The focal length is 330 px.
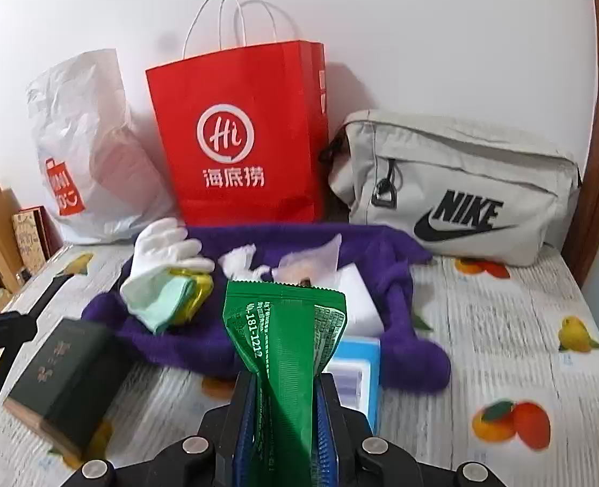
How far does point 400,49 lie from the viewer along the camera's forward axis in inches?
16.89

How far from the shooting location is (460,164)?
1.221 ft

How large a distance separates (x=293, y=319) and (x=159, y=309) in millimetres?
233

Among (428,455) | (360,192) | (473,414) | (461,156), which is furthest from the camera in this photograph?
(360,192)

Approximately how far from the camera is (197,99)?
1.338 feet

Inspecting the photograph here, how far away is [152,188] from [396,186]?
0.37m

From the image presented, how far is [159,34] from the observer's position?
0.47 meters

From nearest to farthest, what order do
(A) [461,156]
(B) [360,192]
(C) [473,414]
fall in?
1. (C) [473,414]
2. (A) [461,156]
3. (B) [360,192]

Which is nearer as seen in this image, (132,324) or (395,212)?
(132,324)

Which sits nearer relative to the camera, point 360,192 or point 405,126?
point 405,126

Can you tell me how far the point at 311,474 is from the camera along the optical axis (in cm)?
8.1

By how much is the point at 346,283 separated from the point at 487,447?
0.20 meters

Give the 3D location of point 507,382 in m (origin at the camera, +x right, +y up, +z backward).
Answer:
(0.203, -0.123, -0.252)

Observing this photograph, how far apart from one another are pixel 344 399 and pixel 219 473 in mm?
153

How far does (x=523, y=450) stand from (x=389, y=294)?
0.663 feet

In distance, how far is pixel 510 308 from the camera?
33.7 centimetres

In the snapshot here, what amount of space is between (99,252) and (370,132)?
0.47 meters

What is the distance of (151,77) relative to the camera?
0.40 meters

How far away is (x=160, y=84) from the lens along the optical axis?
1.332ft

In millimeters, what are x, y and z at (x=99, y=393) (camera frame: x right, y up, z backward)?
(-184, -130, -238)

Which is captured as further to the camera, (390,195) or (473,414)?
(390,195)

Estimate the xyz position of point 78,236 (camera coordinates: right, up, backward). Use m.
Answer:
(-0.402, 0.029, -0.510)

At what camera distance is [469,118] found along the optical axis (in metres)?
0.46
